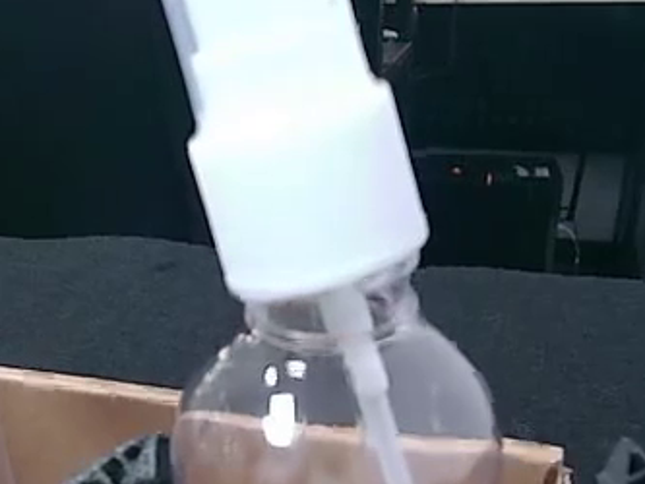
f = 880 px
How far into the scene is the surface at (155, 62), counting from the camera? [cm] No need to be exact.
About 56 cm.
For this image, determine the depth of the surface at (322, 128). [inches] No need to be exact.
The camera is 4 in from the surface at (322, 128).
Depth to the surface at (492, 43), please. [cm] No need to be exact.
185 cm or so.
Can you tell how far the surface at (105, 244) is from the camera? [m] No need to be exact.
That's 0.37 m.
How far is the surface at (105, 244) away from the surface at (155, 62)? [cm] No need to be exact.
roughly 22 cm
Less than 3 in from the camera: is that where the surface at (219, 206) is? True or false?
false
